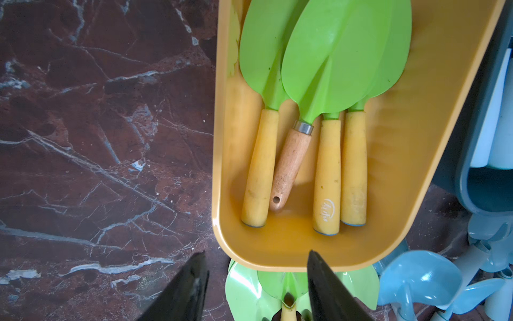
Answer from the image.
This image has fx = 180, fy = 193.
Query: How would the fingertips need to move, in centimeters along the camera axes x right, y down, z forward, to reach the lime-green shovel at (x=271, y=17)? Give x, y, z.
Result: (1.2, -15.3, 4.3)
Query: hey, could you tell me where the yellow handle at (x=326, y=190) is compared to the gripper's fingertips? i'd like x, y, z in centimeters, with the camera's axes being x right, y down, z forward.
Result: (6.5, -2.4, 6.9)
